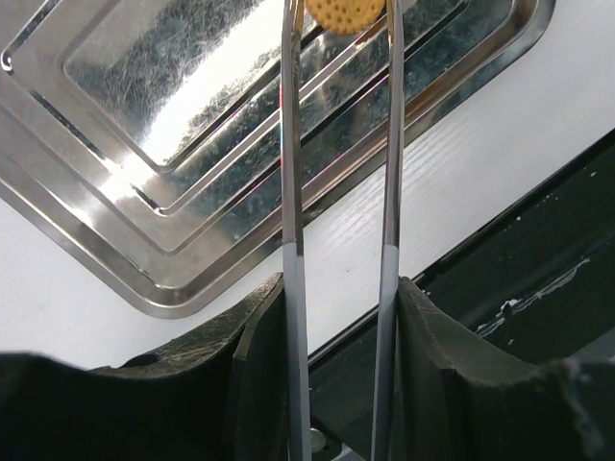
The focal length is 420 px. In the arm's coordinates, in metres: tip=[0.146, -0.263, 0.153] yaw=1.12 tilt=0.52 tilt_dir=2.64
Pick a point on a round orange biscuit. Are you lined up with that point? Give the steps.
Round orange biscuit: at (336, 18)
Going straight down, the gripper lands at: (347, 186)
Gap right in the picture ≈ -0.005 m
Gap up in the picture ≈ 0.098 m
Picture right, in the arm's axes = (cos(yaw), sin(yaw)) = (cos(1.12), sin(1.12)) = (0.436, 0.900)
Picture up, in the arm's axes = (-sin(yaw), cos(yaw)) = (-0.900, 0.436)
Move = gap right · picture right + gap up · picture up = -0.005 · (0.436, 0.900) + 0.098 · (-0.900, 0.436) = (-0.090, 0.038) m
Goal = tip + move = (0.146, -0.263) + (-0.090, 0.038) = (0.056, -0.225) m
Length of the move = √((-0.090)² + 0.038²) = 0.098 m
Lined up (within 0.02 m)? 0.098 ≥ 0.02, so no
